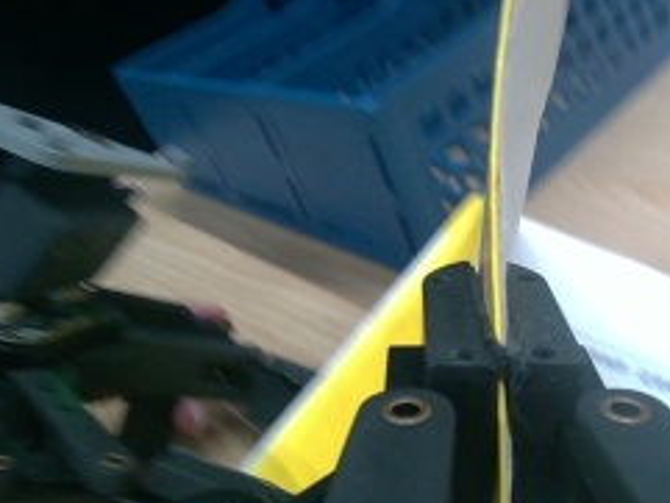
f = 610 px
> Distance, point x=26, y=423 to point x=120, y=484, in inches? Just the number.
1.3
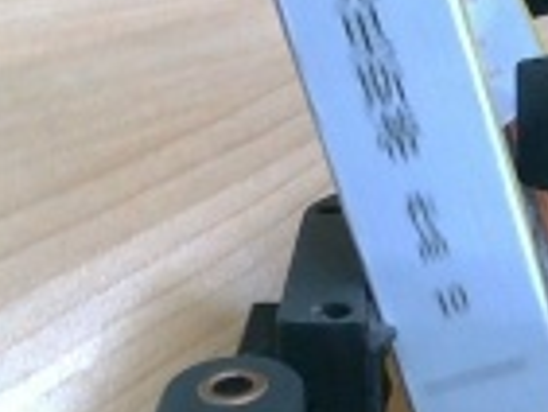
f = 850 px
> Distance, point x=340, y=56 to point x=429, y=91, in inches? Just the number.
0.4
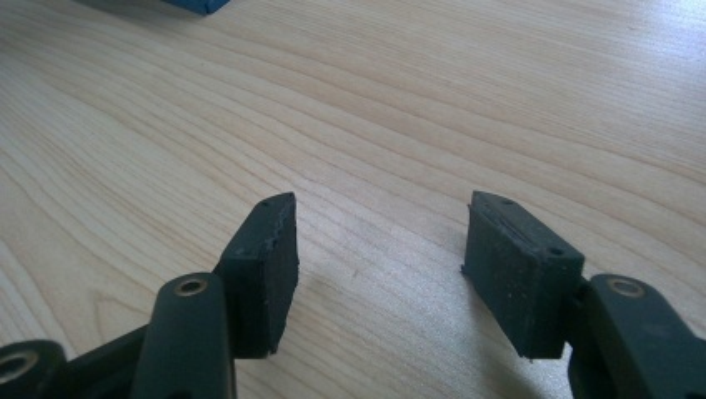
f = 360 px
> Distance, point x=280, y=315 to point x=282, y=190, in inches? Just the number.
2.5
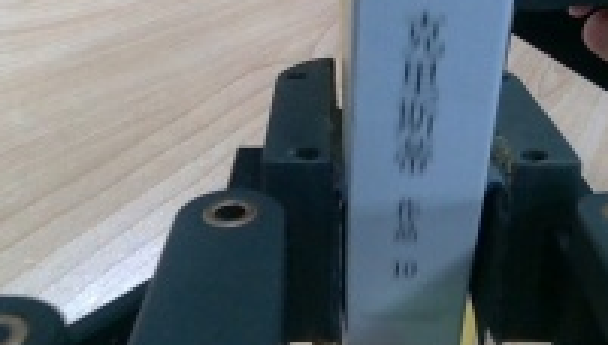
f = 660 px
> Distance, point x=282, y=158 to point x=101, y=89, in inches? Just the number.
9.3
